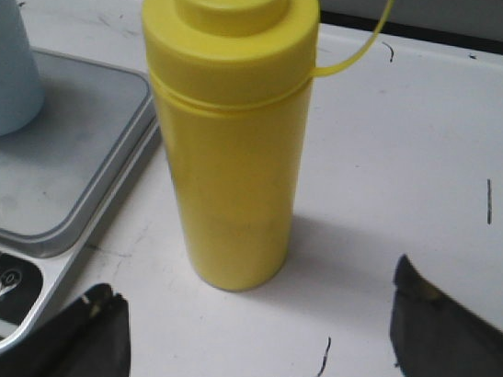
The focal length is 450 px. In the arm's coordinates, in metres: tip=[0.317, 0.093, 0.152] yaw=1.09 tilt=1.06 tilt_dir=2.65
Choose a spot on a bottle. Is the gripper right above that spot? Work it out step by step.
Bottle: pixel (231, 42)
Where the gripper would land: below the picture
Offset right in the picture ≈ -0.008 m
Offset up in the picture ≈ 0.077 m
Picture right, in the arm's axes = (cos(yaw), sin(yaw)) = (cos(1.09), sin(1.09)) = (0.462, 0.887)
Picture up, in the arm's axes = (-sin(yaw), cos(yaw)) = (-0.887, 0.462)
Move = offset right × picture right + offset up × picture up = -0.008 × (0.462, 0.887) + 0.077 × (-0.887, 0.462) = (-0.072, 0.028) m
Target = tip + move = (0.317, 0.093) + (-0.072, 0.028) = (0.245, 0.121) m
Distance to move = √((-0.072)² + 0.028²) = 0.077 m
Lined up (within 0.02 m)? 0.077 ≥ 0.02, so no
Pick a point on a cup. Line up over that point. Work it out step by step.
Cup: pixel (0, 94)
Where the gripper would land: below the picture
Offset right in the picture ≈ -0.144 m
Offset up in the picture ≈ 0.159 m
Picture right, in the arm's axes = (cos(yaw), sin(yaw)) = (cos(1.09), sin(1.09)) = (0.462, 0.887)
Picture up, in the arm's axes = (-sin(yaw), cos(yaw)) = (-0.887, 0.462)
Move = offset right × picture right + offset up × picture up = -0.144 × (0.462, 0.887) + 0.159 × (-0.887, 0.462) = (-0.208, -0.054) m
Target = tip + move = (0.317, 0.093) + (-0.208, -0.054) = (0.109, 0.039) m
Distance to move = √((-0.208)² + (-0.054)²) = 0.215 m
Lined up before moving (within 0.02 m)? 0.215 ≥ 0.02, so no
